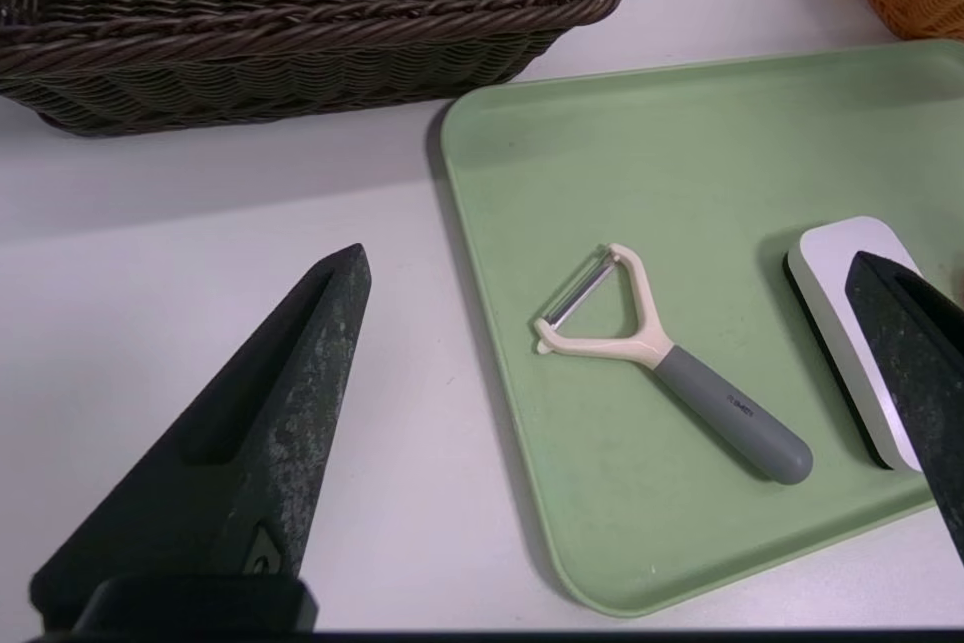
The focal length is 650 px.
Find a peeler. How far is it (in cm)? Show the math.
Pixel: (777, 451)
Edges: (572, 289), (780, 482)
Apparent size = √((780 − 572)² + (482 − 289)²) = 284 px
Actual size ≈ 13.3 cm
Distance from the camera = focal length × actual size / apparent size = 650 × 13.3 / 284 = 30.4 cm
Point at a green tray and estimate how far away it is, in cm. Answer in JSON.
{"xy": [688, 161], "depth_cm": 36.9}
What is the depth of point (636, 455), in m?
0.30
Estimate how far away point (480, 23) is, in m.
0.26
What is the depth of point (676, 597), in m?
0.27
